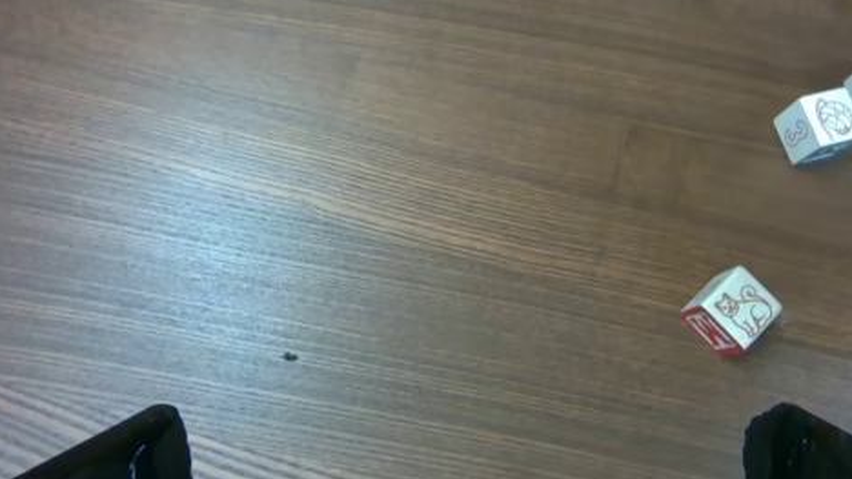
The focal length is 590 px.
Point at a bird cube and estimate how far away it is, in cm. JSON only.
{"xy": [729, 314], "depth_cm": 28.5}
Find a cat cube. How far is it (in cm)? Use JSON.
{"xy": [823, 132], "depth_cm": 31.6}
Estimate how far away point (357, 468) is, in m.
0.287
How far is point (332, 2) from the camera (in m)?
0.358
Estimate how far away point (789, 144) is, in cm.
34.0
